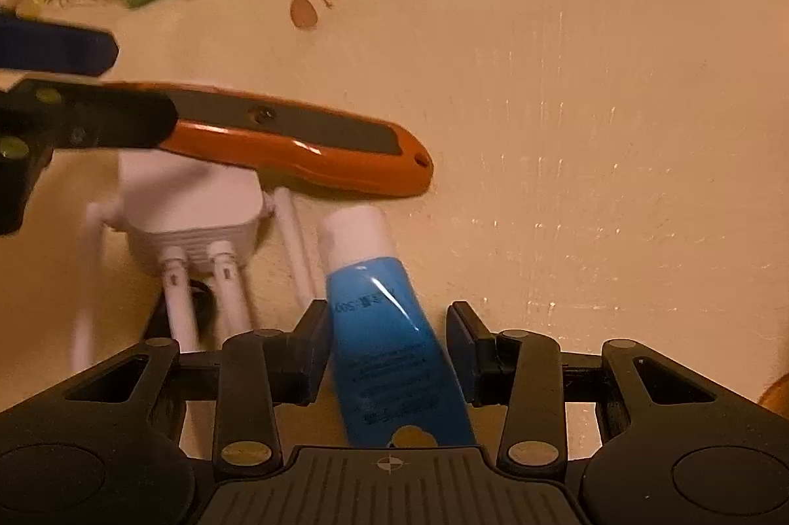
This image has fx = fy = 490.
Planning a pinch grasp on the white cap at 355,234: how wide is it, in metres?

0.026 m

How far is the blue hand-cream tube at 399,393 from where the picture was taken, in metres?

0.152 m

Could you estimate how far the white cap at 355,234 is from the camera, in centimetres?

17.3 cm

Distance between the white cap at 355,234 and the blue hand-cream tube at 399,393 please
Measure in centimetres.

5.7 cm

